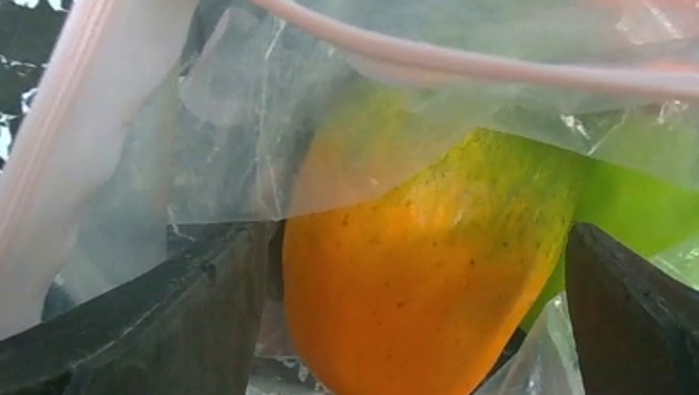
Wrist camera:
Q: How far is the point at 446,131 from the point at 11,344 (millimeters)? Format: JSON
A: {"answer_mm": 79}
Q: If I'm looking through this camera, how far away is the point at 320,320 (millimeters)? Format: JSON
A: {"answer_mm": 151}
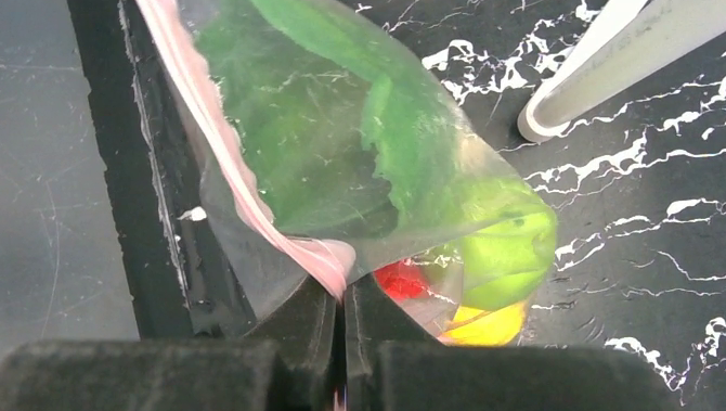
Q: How far is the point at 720,177 from the point at 642,188 (millimeters)? Format: JSON
A: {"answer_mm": 61}
Q: If I'm looking through this camera, how far away is the point at 708,118 (millimeters)? Format: JSON
A: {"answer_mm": 396}
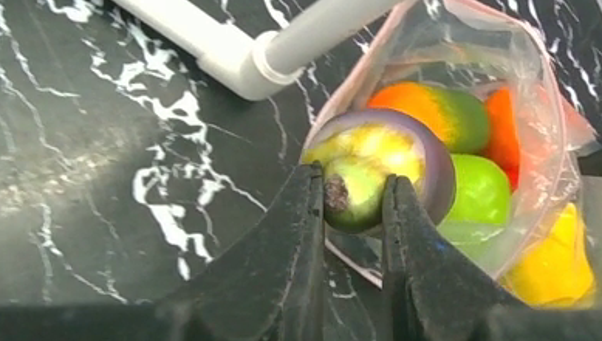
Q: How far is the point at 28,96 from the point at 228,95 (millimeters)? Format: JSON
A: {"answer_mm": 117}
Q: If I'm looking through this camera, how far away is the point at 358,37 (millimeters)? Format: JSON
A: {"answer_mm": 495}
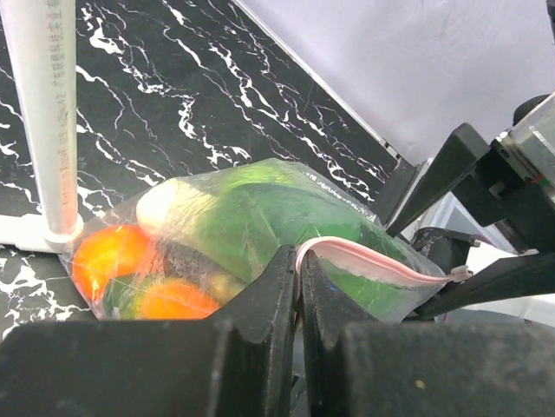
Q: How far is the point at 212,54 from the point at 309,261 (millimeters)? Format: JSON
A: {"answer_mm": 509}
Q: If I'm looking through this camera, how far away is the point at 411,87 (millimeters)? Format: JSON
A: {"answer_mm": 606}
